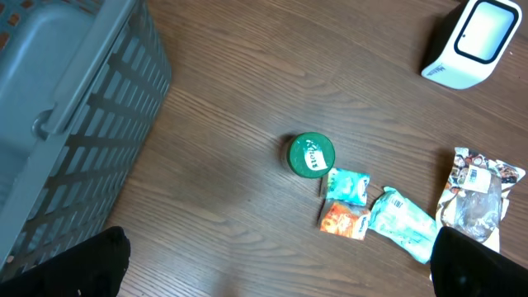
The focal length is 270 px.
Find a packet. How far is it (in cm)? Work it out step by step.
Location: (400, 221)
Edge pixels: (394, 241), (418, 206)
Apparent size = √((418 − 394)² + (241 − 206)²) = 42 px
True size ≈ 7.1 cm
Distance = focal length × true size / apparent size = 270 × 7.1 / 42 = 45.6 cm
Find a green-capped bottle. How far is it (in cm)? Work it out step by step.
Location: (308, 153)
Edge pixels: (308, 132), (308, 177)
Apparent size = 177 − 132 = 45 px
True size ≈ 6.3 cm
Distance = focal length × true size / apparent size = 270 × 6.3 / 45 = 37.8 cm
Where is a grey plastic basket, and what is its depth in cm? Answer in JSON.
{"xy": [85, 67], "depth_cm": 16.4}
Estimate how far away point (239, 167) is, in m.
0.45
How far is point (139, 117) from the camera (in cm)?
33.8
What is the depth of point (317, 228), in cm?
45.6
